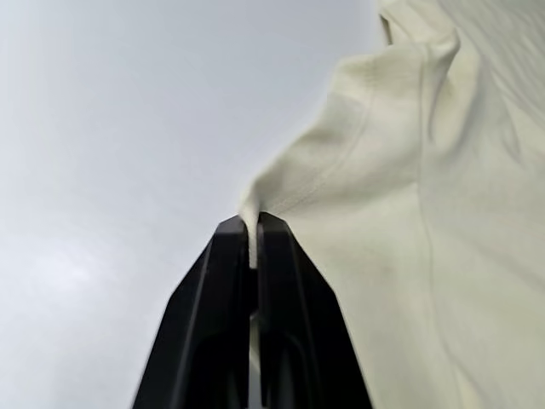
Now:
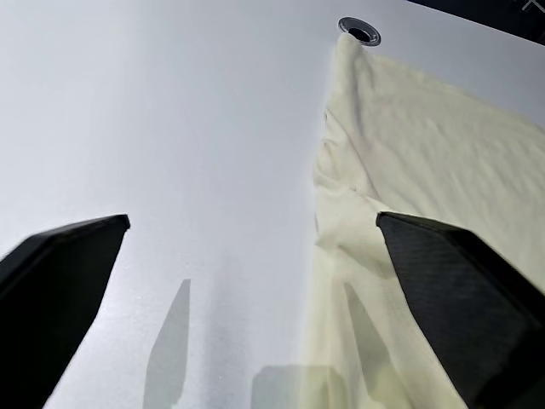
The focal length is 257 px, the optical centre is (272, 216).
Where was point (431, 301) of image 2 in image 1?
on the gripper
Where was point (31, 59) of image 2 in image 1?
out of view
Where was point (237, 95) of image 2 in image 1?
out of view
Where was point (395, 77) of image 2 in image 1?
out of view
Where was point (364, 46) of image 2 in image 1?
out of view
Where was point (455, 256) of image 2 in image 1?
on the gripper
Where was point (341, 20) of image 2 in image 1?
out of view
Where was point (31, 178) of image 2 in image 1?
out of view
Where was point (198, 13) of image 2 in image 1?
out of view
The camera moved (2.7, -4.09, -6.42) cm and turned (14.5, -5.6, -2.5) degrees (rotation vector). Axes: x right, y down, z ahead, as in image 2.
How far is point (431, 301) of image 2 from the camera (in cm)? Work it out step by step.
Same point in image 1: it moves with the camera, so can't triangulate
Estimated depth ≈ 7.1 cm
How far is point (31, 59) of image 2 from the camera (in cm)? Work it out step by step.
Same point in image 1: out of view, so can't triangulate
Estimated depth ≈ 20.8 cm
